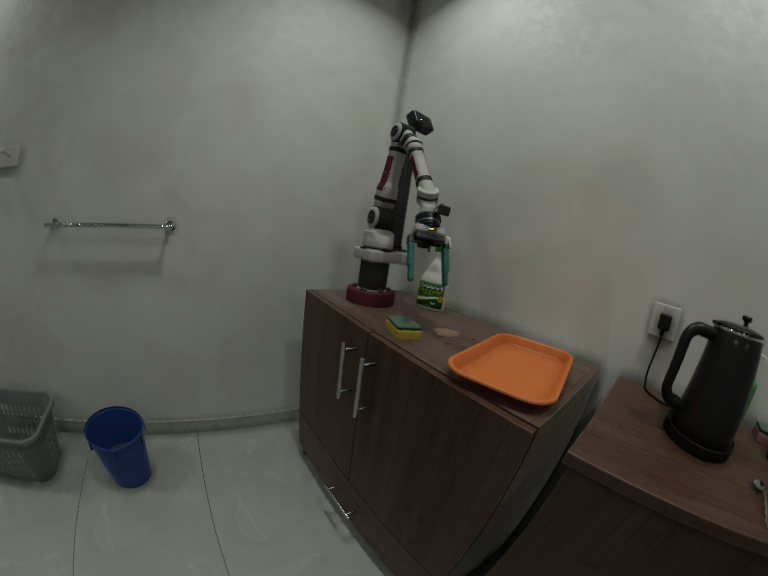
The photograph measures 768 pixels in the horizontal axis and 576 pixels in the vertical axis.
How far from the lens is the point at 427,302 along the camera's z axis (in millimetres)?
1006

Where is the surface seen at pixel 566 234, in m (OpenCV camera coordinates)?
(0.534, -0.157, 0.723)

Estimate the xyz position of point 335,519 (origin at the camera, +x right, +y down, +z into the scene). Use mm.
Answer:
(-188, 897, 862)

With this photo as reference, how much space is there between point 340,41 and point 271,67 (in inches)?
16.04

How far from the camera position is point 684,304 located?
435 millimetres

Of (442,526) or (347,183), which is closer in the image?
(442,526)

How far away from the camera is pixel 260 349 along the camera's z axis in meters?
1.27

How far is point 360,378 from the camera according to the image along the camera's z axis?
2.147ft

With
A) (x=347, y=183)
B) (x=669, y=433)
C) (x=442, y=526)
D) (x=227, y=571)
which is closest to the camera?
(x=669, y=433)

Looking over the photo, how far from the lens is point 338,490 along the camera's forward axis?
0.86 meters

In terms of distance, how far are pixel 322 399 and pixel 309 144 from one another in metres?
1.07

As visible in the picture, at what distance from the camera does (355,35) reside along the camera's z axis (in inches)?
43.84

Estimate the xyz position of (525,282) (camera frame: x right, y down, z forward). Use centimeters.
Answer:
(44.7, -1.7, 84.1)

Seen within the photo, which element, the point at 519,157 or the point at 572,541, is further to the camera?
the point at 519,157

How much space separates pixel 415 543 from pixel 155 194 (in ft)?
4.75

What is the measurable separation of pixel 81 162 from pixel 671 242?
1.96m

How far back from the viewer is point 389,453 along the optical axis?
0.62 metres

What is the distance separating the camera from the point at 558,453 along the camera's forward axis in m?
0.60

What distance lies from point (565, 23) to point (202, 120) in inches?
57.16

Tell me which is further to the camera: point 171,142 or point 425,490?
point 171,142

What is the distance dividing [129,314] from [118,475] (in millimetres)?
672

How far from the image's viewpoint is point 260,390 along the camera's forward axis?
1311 millimetres

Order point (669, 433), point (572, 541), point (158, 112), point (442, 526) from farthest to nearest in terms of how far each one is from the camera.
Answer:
point (158, 112) → point (442, 526) → point (669, 433) → point (572, 541)
